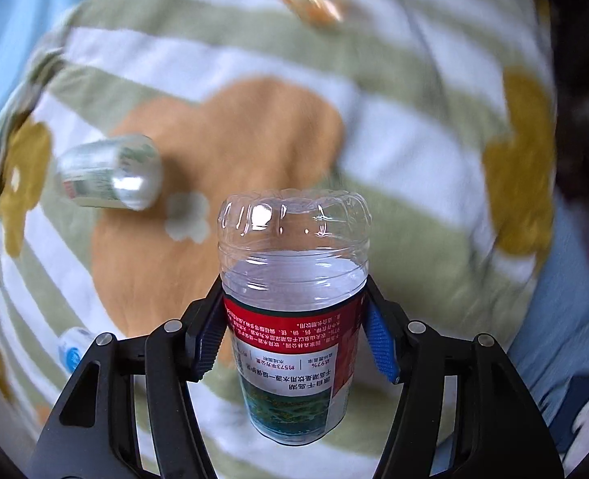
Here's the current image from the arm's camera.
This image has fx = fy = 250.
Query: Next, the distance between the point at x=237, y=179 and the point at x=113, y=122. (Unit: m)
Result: 0.183 m
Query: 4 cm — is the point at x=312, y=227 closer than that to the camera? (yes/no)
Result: No
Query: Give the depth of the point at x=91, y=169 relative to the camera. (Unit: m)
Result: 0.146 m
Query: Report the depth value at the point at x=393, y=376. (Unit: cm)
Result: 7.1 cm
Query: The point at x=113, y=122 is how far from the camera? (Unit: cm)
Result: 20.5 cm
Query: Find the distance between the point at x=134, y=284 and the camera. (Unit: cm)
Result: 19.4 cm
